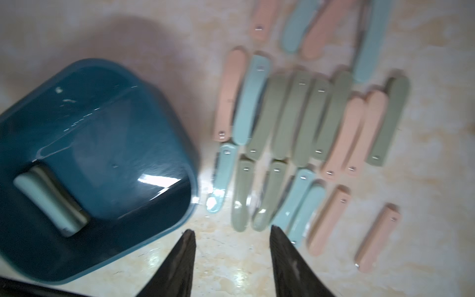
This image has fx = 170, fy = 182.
**Question:** please estimate depth for the folded knives at pixel (295, 120)
Options: 8cm | 20cm | 13cm
**Answer:** 20cm

**Question:** lateral offset of the folded knives at pixel (295, 120) from the end effector's fingertips.
Options: 7cm right | 7cm left
**Answer:** 7cm right

